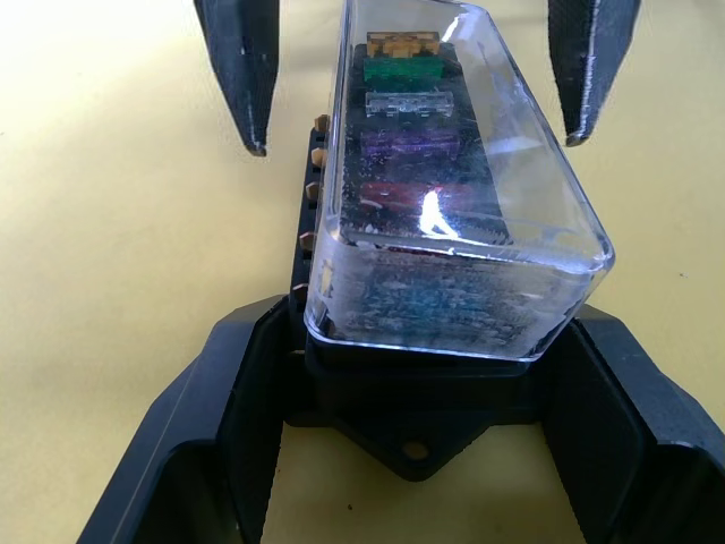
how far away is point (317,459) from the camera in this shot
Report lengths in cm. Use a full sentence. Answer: The estimated depth of point (317,459) from the camera is 8.8 centimetres.
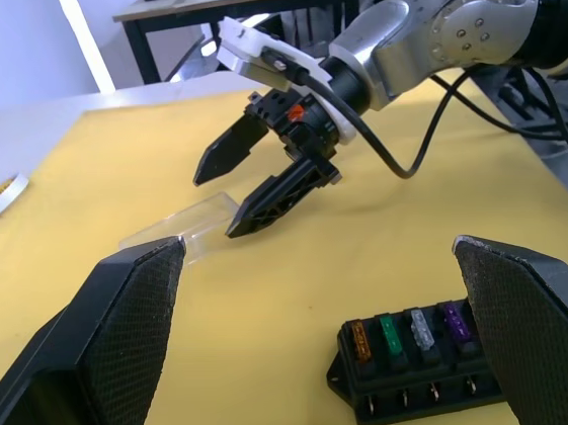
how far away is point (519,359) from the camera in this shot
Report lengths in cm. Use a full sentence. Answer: The estimated depth of point (519,359) from the camera is 7.5 centimetres.
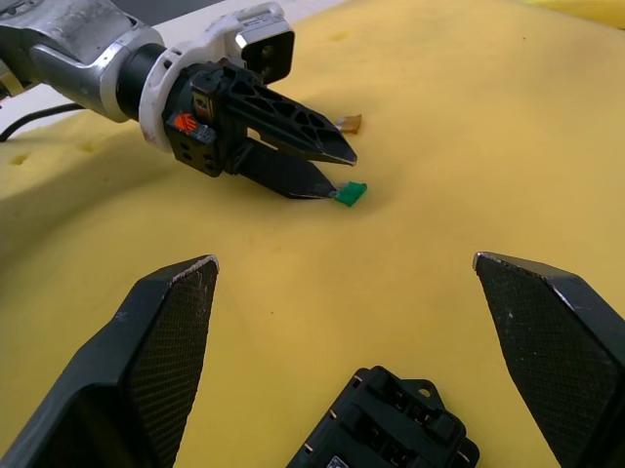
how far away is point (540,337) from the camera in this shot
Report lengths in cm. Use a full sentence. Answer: The estimated depth of point (540,337) from the camera is 7.6 centimetres.
